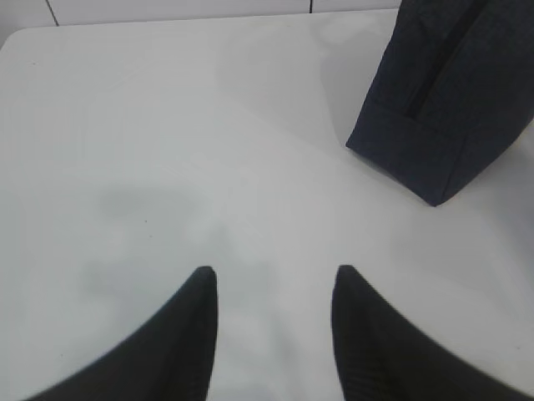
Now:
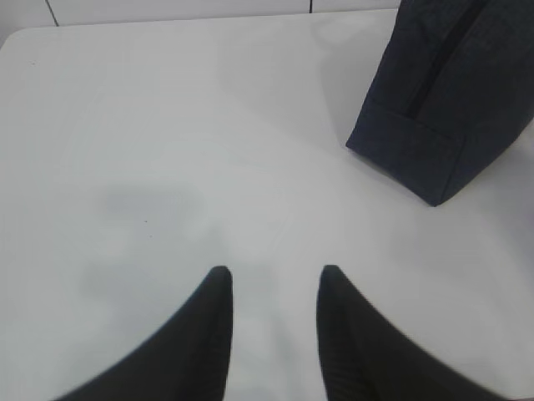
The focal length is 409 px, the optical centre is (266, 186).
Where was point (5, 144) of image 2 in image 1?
[4, 144]
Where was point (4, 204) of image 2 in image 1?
[3, 203]
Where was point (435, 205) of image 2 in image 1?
[435, 205]
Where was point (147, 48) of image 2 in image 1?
[147, 47]
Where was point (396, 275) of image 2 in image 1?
[396, 275]
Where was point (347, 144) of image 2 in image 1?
[347, 144]
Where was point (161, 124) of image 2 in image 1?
[161, 124]
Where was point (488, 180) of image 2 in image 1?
[488, 180]
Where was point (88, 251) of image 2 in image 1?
[88, 251]
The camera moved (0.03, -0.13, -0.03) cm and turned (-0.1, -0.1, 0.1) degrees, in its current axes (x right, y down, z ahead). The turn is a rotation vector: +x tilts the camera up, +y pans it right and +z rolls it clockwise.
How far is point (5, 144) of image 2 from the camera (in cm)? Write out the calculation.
In image 1: (4, 144)
Lens distortion: small
Corrected for the turn = (4, 144) rotated by (0.1, 0.1, -0.1) degrees = (5, 144)
Parallax in x = 5 - 5 = 0 px, too small to triangulate
Depth by eye: about 48.4 cm
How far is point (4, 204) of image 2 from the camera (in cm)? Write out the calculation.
In image 1: (3, 203)
Lens distortion: small
Corrected for the turn = (3, 203) rotated by (0.1, 0.1, -0.1) degrees = (4, 203)
Parallax in y = 203 - 204 = -1 px, too small to triangulate
Depth by eye: about 43.3 cm
